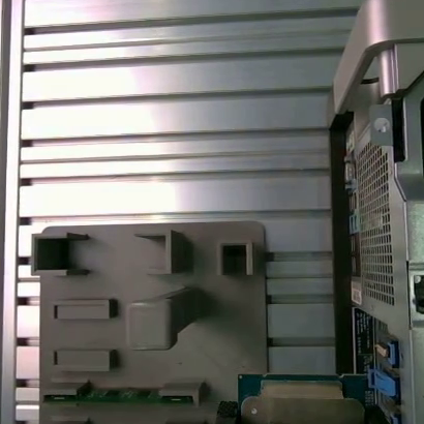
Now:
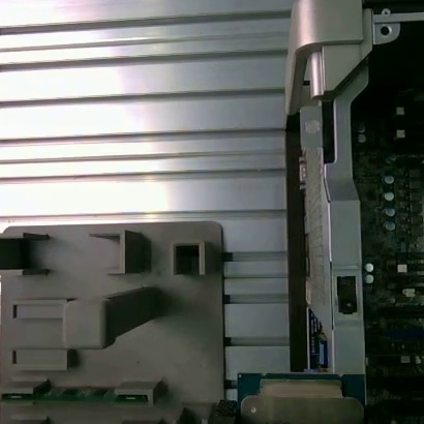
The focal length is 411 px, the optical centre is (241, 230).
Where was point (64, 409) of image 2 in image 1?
[105, 410]
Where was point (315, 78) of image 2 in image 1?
[386, 76]
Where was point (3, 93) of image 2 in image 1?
[41, 92]
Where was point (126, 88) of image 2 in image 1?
[165, 87]
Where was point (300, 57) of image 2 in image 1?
[368, 55]
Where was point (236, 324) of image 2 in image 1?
[278, 324]
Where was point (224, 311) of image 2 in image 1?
[267, 312]
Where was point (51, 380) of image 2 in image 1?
[92, 381]
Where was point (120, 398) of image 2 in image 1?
[165, 399]
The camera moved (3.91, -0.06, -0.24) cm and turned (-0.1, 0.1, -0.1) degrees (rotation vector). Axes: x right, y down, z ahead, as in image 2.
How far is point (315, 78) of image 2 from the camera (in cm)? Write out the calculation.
Same point in image 1: (386, 76)
Lens distortion: small
With the camera's turn undone = (386, 76) rotated by (0.1, -0.1, 0.1) degrees = (386, 76)
Parallax in x = 386 − 315 = 71 px
Pixels from centre = 386 − 241 = 145 px
Depth = (focal length × move right − pixels from centre × move ahead) / parallax = (411 × 3.91 − 145 × (-0.24)) / 71 = (1607.01 − (-34.8)) / 71 = 1641.81 / 71 = 23.1 cm
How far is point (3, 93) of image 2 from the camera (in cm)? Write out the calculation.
Same point in image 1: (41, 92)
Lens distortion: small
With the camera's turn undone = (41, 92) rotated by (0.1, -0.1, 0.1) degrees = (40, 91)
Parallax in x = 40 − 3 = 37 px
Pixels from centre = 40 − 241 = -201 px
Depth = (focal length × move right − pixels from centre × move ahead) / parallax = (411 × 3.91 − (-201) × (-0.24)) / 37 = (1607.01 − 48.24) / 37 = 1558.77 / 37 = 42.1 cm
